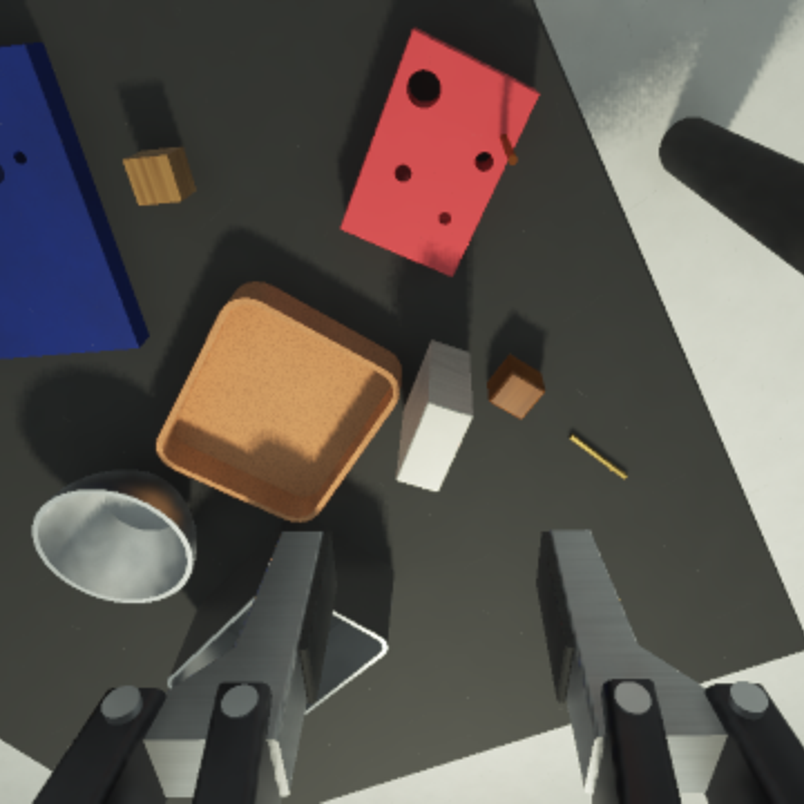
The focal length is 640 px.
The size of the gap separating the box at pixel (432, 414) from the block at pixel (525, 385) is 0.8 inches.
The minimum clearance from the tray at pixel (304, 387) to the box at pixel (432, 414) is 0.4 inches.
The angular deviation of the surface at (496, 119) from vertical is 90°.
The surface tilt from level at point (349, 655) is 90°.
